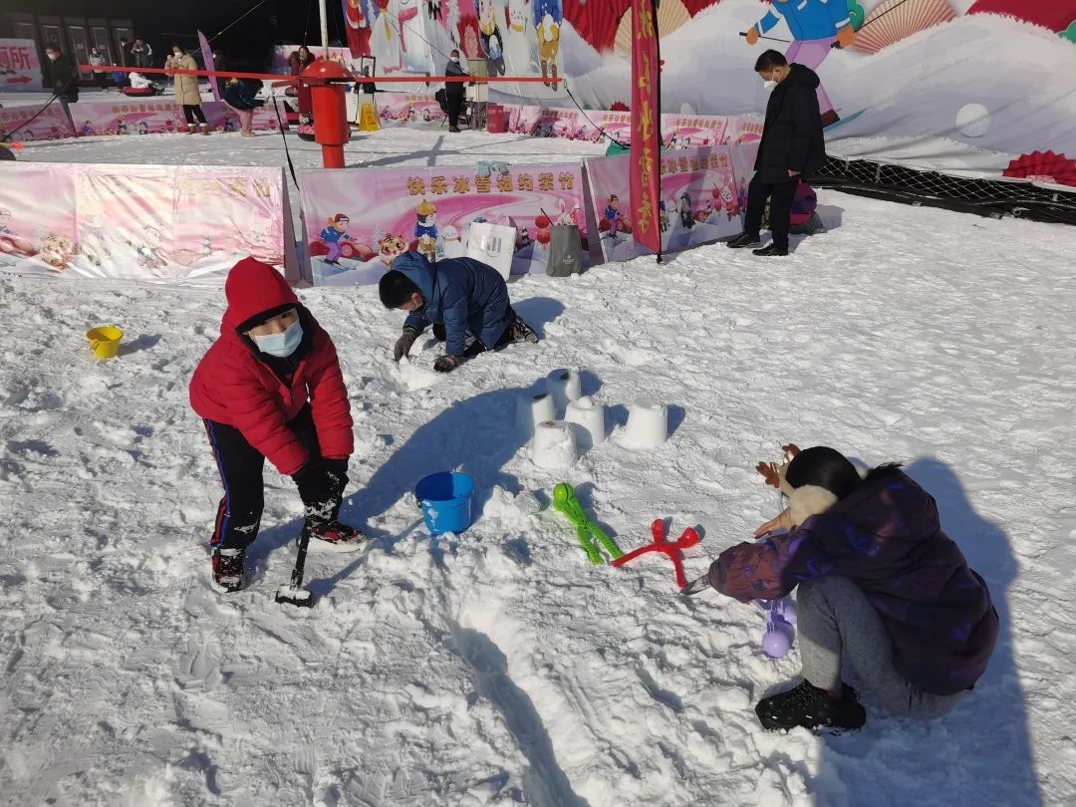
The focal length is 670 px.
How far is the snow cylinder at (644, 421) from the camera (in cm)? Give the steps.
Opposite edges: (644, 400), (644, 449)
Real size ≈ 26.9 cm
Size in the image = 449 - 400 = 49 px
Distance = focal length * real size / size in the image = 670 * 26.9 / 49 = 367.8 cm
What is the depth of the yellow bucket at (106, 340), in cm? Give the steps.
Opposite edges: (85, 336), (123, 336)
Real size ≈ 24.8 cm
Size in the image = 123 - 85 = 38 px
Distance = focal length * real size / size in the image = 670 * 24.8 / 38 = 437.3 cm
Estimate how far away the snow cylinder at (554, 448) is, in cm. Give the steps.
Opposite edges: (555, 420), (555, 470)
Real size ≈ 26.0 cm
Size in the image = 470 - 420 = 50 px
Distance = focal length * real size / size in the image = 670 * 26.0 / 50 = 348.4 cm
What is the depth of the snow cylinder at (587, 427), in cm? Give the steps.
Opposite edges: (584, 395), (584, 451)
Real size ≈ 30.6 cm
Size in the image = 451 - 395 = 56 px
Distance = focal length * real size / size in the image = 670 * 30.6 / 56 = 366.1 cm
